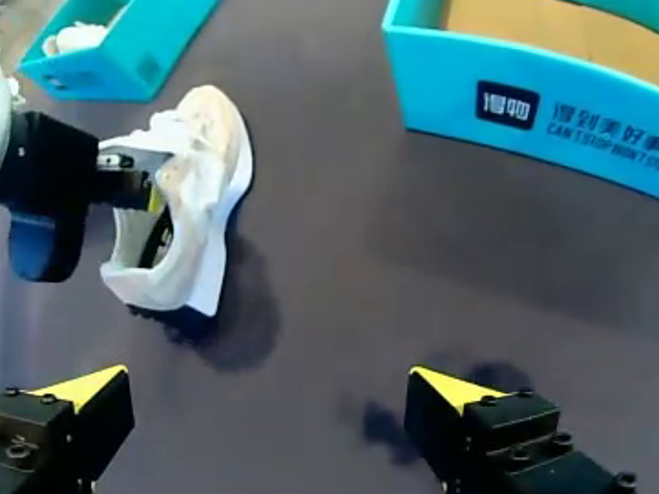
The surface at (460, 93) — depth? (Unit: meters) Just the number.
0.308
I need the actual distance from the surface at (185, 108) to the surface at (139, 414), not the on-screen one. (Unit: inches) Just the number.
14.5
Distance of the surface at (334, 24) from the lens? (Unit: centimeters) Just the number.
48.1
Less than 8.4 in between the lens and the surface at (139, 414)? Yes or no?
No.
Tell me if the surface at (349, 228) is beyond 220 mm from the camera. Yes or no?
Yes.
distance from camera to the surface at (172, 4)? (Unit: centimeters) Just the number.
50.1
